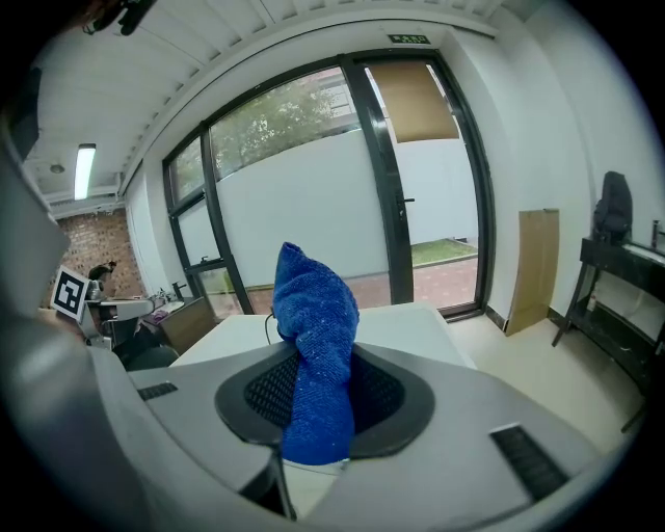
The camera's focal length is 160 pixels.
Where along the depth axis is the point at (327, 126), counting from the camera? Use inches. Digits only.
40.5
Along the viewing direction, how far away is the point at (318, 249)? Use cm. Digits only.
134.2
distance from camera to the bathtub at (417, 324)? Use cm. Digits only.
77.3
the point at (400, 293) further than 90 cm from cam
Yes.
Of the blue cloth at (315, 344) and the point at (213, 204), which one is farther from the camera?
point at (213, 204)
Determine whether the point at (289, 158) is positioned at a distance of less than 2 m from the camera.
Yes.
